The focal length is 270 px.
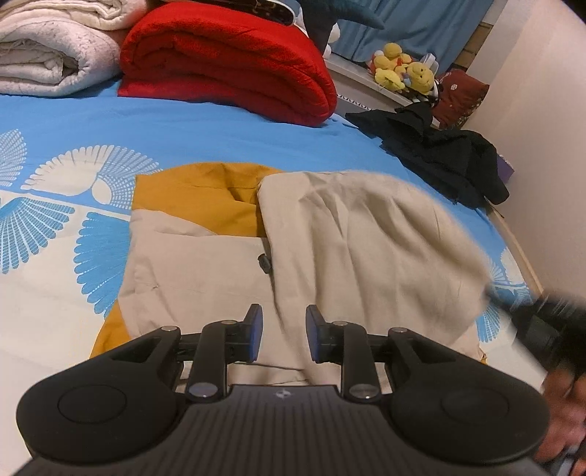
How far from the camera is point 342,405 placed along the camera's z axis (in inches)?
2.15

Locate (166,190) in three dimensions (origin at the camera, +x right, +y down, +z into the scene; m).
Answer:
(-0.158, -0.074, 0.331)

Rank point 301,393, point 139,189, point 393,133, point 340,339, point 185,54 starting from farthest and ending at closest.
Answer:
point 393,133 → point 185,54 → point 139,189 → point 340,339 → point 301,393

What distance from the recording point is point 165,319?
220mm

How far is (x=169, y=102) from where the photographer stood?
0.547m

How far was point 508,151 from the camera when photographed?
3.633 feet

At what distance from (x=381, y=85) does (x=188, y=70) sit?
0.954 metres

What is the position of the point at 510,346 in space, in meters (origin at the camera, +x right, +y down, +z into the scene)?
(0.540, 0.243, 0.453)

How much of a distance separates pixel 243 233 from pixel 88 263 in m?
0.201

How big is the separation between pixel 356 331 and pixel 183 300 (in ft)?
0.614

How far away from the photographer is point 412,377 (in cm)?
6.2

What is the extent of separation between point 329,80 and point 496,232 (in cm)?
84.2

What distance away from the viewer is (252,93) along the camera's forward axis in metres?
0.601

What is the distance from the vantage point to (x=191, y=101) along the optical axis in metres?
0.582

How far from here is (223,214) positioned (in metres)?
0.337

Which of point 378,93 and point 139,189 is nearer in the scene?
point 139,189

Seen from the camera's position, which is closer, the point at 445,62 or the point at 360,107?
the point at 360,107

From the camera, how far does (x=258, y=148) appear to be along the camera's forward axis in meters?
0.546

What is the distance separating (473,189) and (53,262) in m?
1.180

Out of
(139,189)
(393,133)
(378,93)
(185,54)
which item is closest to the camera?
(139,189)

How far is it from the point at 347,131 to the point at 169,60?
0.575m

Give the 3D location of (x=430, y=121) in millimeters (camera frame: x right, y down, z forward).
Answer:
(583, -504, 903)

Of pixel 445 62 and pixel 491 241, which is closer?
pixel 491 241
